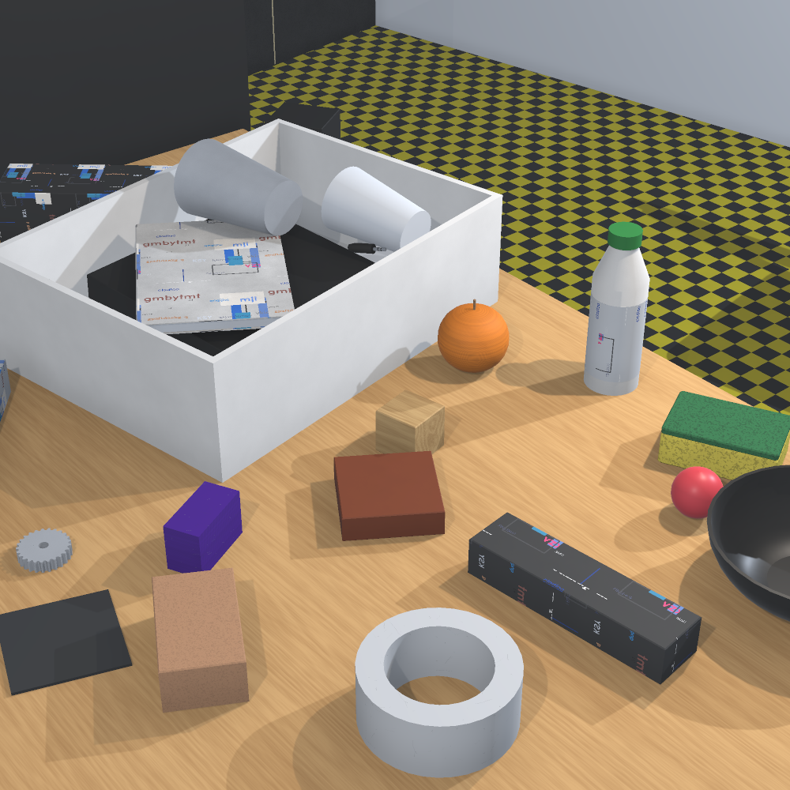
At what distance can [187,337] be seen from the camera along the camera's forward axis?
131.6 cm

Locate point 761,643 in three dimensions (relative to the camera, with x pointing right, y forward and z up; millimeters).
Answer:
(271, 1086, -184)

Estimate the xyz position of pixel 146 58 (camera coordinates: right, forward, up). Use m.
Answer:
(-0.294, 1.739, 0.399)

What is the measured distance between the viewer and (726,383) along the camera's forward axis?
3.062 metres

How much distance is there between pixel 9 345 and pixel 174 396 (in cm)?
22.9

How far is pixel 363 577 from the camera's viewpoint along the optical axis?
3.763 feet

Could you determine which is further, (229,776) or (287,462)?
(287,462)

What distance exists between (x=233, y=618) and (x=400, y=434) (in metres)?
0.272

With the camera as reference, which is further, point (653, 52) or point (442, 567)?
point (653, 52)

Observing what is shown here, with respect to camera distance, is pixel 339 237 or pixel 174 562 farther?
pixel 339 237

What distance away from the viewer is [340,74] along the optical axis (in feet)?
14.793

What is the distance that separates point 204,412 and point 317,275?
23.8 centimetres

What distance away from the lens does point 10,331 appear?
1.366 metres

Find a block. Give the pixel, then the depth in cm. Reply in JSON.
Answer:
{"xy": [203, 528], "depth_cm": 113.0}

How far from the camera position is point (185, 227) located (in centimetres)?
144.5

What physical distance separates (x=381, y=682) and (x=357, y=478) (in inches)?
10.34

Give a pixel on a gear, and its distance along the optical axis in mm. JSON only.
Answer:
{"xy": [44, 550], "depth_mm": 1158}

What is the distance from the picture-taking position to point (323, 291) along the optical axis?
137.9cm

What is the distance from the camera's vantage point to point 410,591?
1.134 metres
